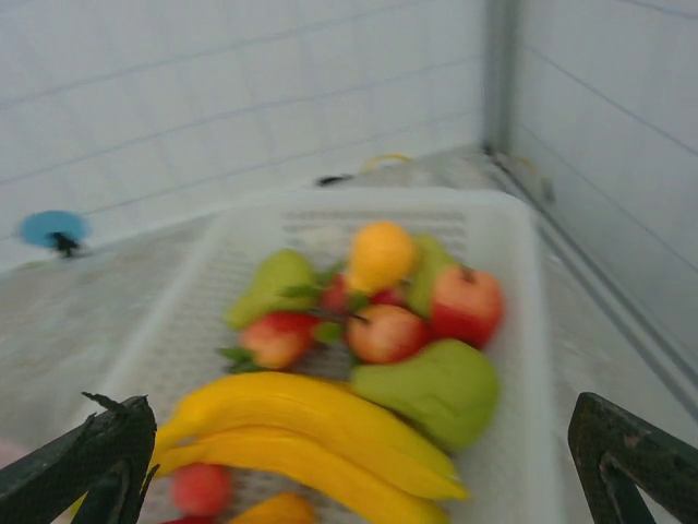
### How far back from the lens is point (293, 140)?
22.5 inches or so.

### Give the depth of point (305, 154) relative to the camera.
About 23.1 inches.

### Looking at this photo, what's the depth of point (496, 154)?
Maybe 23.6 inches.

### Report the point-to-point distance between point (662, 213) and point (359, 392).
About 12.0 inches, straight-line.

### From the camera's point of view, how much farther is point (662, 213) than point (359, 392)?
Point (662, 213) is 3.4 inches farther back.

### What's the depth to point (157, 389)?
It's roughly 11.6 inches from the lens.

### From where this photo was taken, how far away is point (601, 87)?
Approximately 15.6 inches.

